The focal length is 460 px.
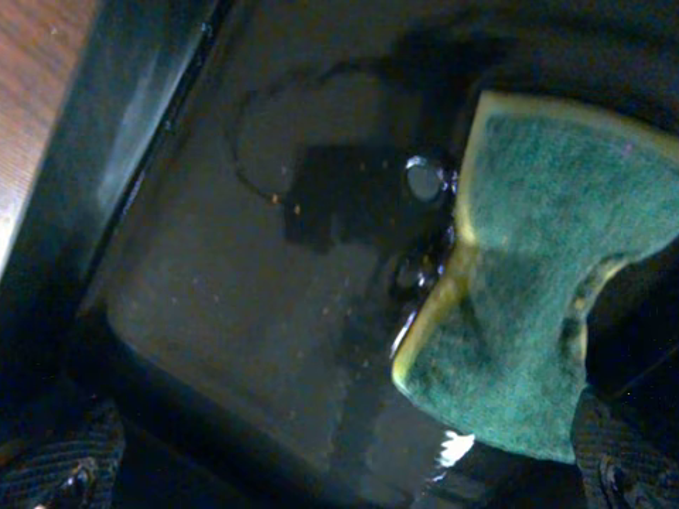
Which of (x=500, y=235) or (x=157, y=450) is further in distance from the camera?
(x=157, y=450)

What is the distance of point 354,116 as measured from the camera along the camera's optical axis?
13.9 centimetres

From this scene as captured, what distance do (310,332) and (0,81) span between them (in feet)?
0.444

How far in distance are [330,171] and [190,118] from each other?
4.8 cm

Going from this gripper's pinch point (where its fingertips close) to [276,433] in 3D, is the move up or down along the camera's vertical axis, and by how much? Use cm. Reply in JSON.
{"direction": "down", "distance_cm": 3.9}

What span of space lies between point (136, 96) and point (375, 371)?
12.0 centimetres

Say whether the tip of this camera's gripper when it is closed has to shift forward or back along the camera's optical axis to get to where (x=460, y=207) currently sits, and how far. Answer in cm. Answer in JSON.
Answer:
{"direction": "forward", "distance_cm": 2.5}

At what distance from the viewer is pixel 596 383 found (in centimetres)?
15.1

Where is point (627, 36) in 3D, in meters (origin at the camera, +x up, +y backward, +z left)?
(0.058, -0.119, -0.076)

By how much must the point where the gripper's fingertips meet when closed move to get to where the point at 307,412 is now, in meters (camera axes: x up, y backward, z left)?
(-0.028, -0.086, 0.014)

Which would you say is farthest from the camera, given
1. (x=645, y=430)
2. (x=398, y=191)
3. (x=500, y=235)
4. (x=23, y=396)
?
(x=23, y=396)

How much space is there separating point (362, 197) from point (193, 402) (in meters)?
0.112

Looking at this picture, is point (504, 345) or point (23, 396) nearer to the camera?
point (504, 345)

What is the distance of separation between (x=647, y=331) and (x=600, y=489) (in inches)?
3.12

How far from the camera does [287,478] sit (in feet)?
0.642

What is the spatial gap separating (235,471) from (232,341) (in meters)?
0.066

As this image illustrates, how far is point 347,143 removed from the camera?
0.142 m

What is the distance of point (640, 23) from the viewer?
0.117 meters

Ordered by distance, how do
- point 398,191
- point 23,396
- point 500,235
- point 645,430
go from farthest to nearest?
point 23,396
point 398,191
point 500,235
point 645,430

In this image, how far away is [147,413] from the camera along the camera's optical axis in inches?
7.70

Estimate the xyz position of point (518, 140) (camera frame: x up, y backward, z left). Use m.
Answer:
(0.027, -0.107, -0.042)

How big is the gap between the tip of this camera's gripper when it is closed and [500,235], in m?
0.059

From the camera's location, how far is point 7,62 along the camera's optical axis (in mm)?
152

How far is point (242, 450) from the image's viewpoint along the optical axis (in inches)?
7.66

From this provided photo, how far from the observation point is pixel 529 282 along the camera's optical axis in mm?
117

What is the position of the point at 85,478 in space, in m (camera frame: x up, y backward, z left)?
(-0.041, -0.084, 0.046)

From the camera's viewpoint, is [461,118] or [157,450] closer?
[461,118]
